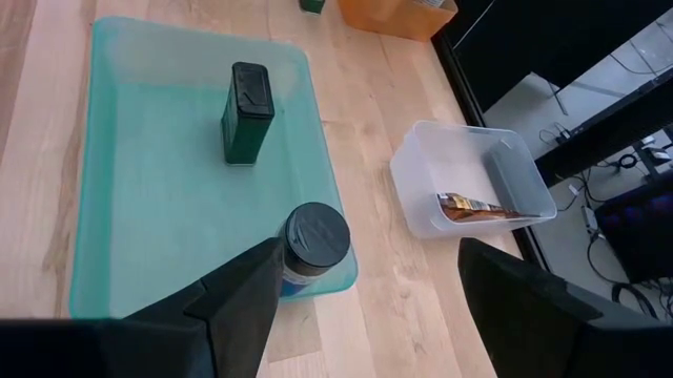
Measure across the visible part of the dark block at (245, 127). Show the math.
Real size ≈ 9.7 cm
Opposite edges: (239, 164), (258, 64)
Size in the image = sqrt((258 - 239)^2 + (164 - 64)^2) = 102 px
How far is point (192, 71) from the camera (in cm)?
34.7
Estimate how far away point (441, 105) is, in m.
0.526
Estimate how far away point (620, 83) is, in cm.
338.0
